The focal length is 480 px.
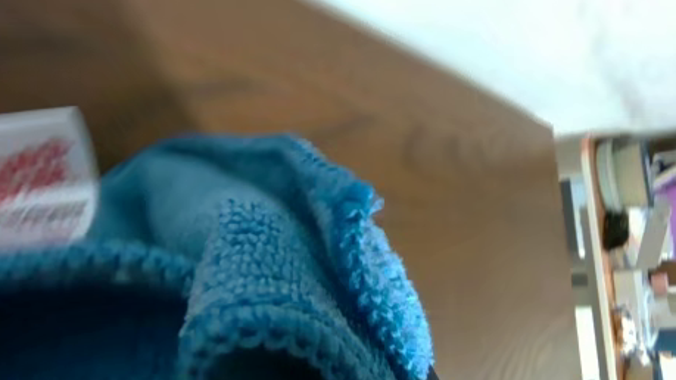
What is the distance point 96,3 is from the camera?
20.2 cm

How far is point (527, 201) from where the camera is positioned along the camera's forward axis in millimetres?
652

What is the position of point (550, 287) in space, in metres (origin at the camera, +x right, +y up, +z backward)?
(0.321, -0.148, -0.689)

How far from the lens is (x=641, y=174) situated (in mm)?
1090

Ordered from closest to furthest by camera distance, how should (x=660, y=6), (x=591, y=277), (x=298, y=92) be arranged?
(x=298, y=92) → (x=660, y=6) → (x=591, y=277)

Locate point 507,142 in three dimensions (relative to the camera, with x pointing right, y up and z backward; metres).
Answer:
(0.222, 0.063, -0.610)

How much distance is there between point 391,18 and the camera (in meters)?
0.391

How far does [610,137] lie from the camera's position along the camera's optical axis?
113.2cm

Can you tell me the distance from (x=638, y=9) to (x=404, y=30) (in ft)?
0.802

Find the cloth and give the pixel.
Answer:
(209, 320)

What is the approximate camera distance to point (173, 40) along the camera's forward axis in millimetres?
228

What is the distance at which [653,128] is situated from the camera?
43.03 inches

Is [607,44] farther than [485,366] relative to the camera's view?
Yes

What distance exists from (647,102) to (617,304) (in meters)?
0.519

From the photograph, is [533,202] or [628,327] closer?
[533,202]

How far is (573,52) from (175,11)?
18.37 inches

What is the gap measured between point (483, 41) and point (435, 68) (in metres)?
0.060

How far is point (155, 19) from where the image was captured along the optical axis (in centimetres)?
22.3
